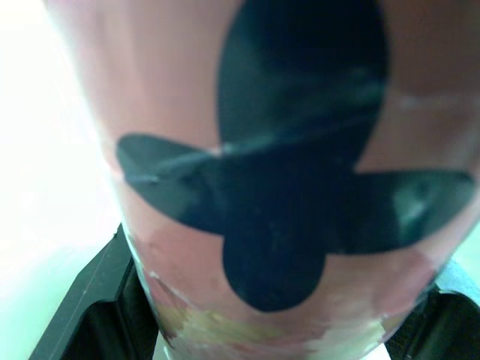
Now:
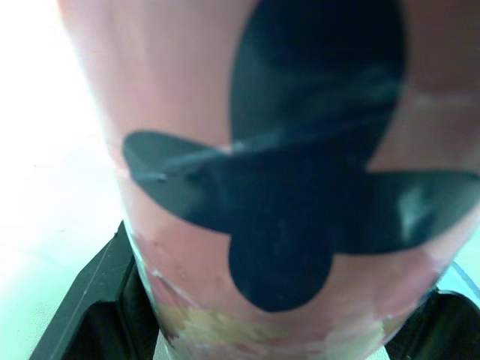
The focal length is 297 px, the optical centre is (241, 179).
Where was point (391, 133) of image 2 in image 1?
moved
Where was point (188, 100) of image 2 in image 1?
moved
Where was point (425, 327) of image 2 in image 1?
on the gripper
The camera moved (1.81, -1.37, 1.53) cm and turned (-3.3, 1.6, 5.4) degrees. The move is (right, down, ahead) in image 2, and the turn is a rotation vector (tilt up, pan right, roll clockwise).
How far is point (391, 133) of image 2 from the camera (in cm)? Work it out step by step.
In image 1: it moved, so can't triangulate
Depth by eye ≈ 4.4 cm
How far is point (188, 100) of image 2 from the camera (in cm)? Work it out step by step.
In image 1: it moved, so can't triangulate
Depth by eye ≈ 4.4 cm
